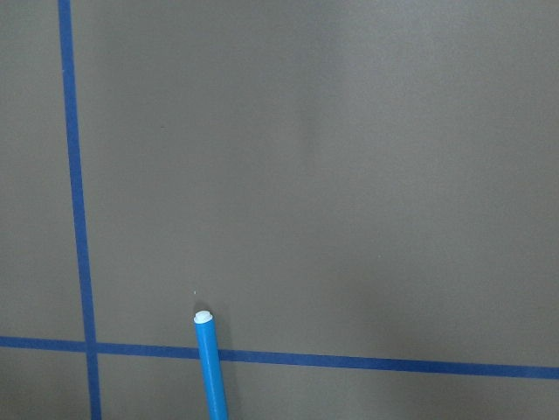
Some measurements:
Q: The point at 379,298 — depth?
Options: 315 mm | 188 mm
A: 315 mm
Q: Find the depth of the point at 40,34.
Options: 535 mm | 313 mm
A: 313 mm
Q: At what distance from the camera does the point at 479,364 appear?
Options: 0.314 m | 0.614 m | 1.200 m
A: 0.314 m
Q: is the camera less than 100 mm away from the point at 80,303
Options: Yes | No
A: No
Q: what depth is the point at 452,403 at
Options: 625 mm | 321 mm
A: 321 mm
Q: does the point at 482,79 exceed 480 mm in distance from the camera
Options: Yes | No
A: No
